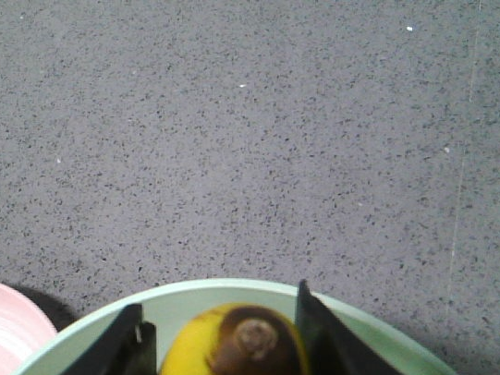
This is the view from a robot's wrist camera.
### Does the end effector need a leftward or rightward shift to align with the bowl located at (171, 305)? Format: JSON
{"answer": "left"}

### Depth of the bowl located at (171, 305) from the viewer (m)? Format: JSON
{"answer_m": 0.172}

